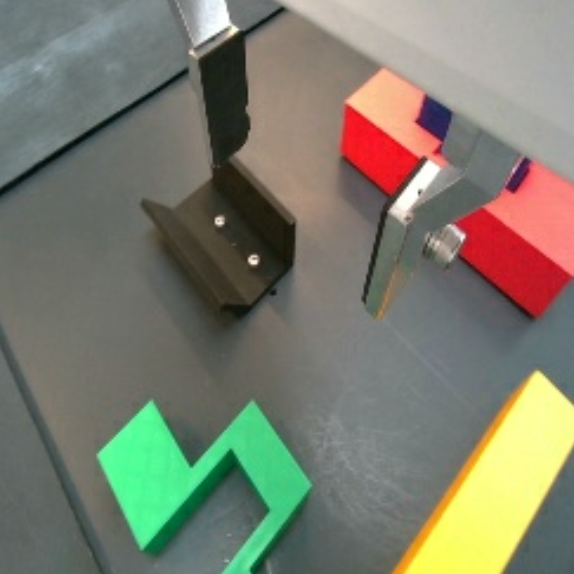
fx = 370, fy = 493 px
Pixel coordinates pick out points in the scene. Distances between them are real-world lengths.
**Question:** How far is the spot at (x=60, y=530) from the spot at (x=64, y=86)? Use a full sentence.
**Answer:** The spot at (x=64, y=86) lies at a distance from the spot at (x=60, y=530) of about 358 mm.

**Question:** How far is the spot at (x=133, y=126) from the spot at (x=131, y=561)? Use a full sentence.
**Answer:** The spot at (x=131, y=561) lies at a distance from the spot at (x=133, y=126) of about 354 mm.

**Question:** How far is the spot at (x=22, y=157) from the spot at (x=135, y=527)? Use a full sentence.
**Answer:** The spot at (x=135, y=527) lies at a distance from the spot at (x=22, y=157) of about 340 mm.

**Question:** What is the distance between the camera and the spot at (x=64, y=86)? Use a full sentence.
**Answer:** The spot at (x=64, y=86) has a depth from the camera of 412 mm.

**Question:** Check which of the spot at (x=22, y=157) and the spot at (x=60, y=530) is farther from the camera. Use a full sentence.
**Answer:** In terms of distance to the camera, between the spot at (x=22, y=157) and the spot at (x=60, y=530) the larger belongs to the spot at (x=22, y=157).

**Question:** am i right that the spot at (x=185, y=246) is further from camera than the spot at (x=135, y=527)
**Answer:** yes

